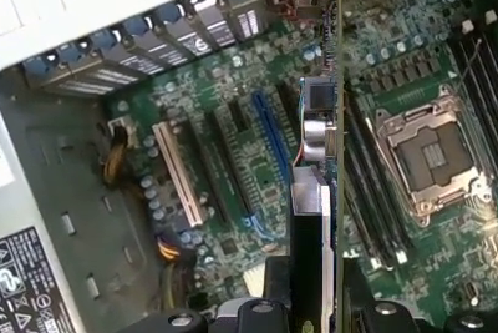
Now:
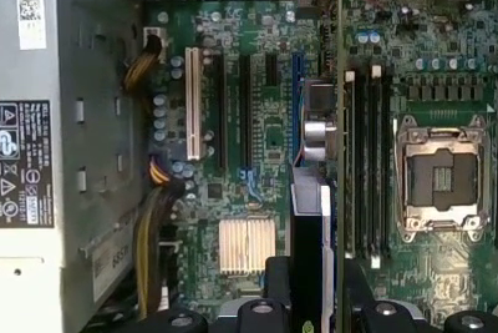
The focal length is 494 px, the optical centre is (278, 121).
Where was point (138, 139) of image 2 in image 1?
[141, 225]
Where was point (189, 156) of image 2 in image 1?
[192, 223]
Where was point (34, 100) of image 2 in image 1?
[20, 231]
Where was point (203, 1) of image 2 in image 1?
[154, 77]
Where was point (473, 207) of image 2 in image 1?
[473, 170]
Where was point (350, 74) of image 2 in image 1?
hidden
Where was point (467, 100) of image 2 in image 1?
[427, 74]
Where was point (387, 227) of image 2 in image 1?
[401, 219]
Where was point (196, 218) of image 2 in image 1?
[220, 279]
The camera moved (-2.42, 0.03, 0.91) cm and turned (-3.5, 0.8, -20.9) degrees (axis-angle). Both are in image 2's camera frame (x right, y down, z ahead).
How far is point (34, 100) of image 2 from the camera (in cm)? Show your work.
Match in image 1: (20, 231)
Lens distortion: small
Without the rotation = (20, 231) rotated by (3.5, -0.8, 20.9) degrees = (-4, 101)
Parallax in x = -4 - 34 = -38 px
Pixels from centre = -4 - 278 = -282 px
Depth = (focal length * move right - pixels from centre * move ahead) / parallax = (494 * (-2.42) - (-282) * 0.91) / (-38) = (-1195.48 - (-256.62)) / (-38) = -938.86 / (-38) = 24.7 cm
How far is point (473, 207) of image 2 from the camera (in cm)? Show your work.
Match in image 1: (473, 170)
Lens distortion: small
Without the rotation = (473, 170) rotated by (3.5, -0.8, 20.9) degrees = (439, 204)
Parallax in x = 439 - 473 = -34 px
Pixels from centre = 439 - 278 = 161 px
Depth = (focal length * move right - pixels from centre * move ahead) / parallax = (494 * (-2.42) - 161 * 0.91) / (-34) = (-1195.48 - 146.51) / (-34) = -1341.99 / (-34) = 39.5 cm
